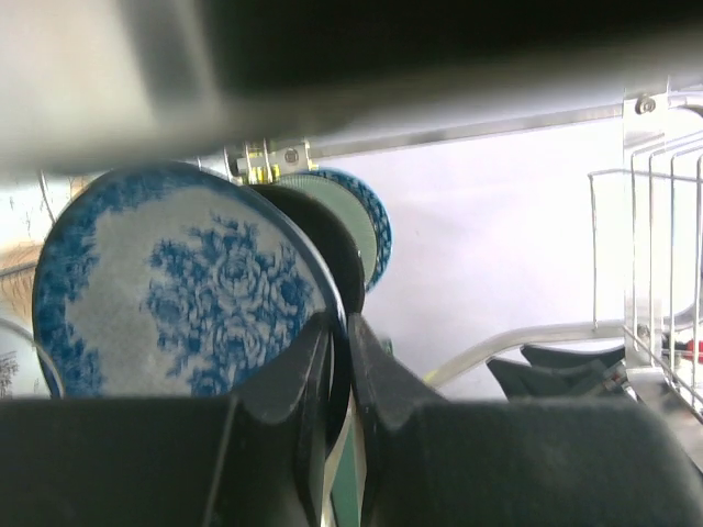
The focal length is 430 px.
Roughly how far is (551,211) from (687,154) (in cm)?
34.3

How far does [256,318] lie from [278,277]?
0.020 metres

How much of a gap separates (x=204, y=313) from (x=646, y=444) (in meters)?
0.154

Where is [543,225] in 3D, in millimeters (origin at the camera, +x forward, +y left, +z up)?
(669, -313, 65)

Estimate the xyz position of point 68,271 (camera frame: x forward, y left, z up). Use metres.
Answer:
(0.160, 0.103, -0.002)

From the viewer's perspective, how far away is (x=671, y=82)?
322 millimetres

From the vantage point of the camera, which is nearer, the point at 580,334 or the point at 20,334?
the point at 20,334

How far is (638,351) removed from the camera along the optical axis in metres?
0.377

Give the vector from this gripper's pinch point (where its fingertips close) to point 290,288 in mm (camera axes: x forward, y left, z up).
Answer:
(3, 17, 11)

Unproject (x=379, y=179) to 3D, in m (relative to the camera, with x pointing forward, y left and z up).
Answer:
(0.698, -0.059, 0.142)

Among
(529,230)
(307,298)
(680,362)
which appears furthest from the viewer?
(529,230)

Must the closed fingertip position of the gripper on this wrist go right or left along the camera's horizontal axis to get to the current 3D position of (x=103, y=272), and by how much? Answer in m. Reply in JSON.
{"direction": "left", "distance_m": 0.089}

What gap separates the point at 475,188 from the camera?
0.674 meters

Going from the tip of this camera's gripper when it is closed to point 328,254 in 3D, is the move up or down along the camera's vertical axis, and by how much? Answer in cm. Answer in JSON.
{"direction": "up", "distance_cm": 2.5}

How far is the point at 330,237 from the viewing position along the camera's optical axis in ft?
0.770

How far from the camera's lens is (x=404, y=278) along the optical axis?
73.1 cm

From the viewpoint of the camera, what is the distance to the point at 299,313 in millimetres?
153

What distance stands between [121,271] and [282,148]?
242mm

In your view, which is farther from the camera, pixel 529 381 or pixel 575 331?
pixel 529 381

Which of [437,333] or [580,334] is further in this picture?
[437,333]

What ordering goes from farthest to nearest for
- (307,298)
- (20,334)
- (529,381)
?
1. (529,381)
2. (20,334)
3. (307,298)

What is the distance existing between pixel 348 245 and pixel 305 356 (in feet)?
0.451

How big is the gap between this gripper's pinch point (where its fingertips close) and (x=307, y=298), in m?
0.013

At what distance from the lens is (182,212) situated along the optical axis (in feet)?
0.510

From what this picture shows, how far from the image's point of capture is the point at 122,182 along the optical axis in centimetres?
15.1

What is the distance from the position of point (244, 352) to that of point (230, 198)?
0.193ft

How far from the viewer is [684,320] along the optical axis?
1.210 feet
